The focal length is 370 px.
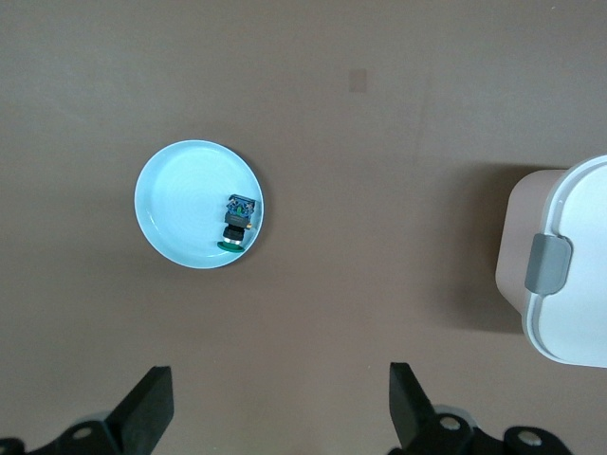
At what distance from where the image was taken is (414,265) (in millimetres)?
552

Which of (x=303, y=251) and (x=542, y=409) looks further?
(x=542, y=409)

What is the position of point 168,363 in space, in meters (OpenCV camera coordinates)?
(-0.227, 0.217, 0.600)

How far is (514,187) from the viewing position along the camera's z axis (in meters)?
0.503

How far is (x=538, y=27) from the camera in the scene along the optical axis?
1.558 feet

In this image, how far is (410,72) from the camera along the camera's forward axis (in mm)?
491

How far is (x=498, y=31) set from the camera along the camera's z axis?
0.477 meters

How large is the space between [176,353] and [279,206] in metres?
0.296

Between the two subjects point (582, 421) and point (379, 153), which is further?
point (582, 421)

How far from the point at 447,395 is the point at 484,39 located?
0.537 m

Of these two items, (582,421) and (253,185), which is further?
(582,421)

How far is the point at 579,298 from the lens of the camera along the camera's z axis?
1.295ft

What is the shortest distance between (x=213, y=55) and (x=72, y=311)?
1.485ft

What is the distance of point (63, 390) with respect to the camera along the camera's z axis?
617 mm

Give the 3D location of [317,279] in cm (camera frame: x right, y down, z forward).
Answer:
(1.6, 7.2, 56.1)

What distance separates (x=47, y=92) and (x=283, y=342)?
0.500m

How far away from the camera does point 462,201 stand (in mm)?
528
